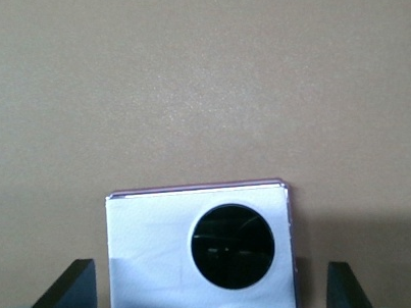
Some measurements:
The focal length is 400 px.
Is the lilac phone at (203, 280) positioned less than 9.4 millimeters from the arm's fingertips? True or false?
false
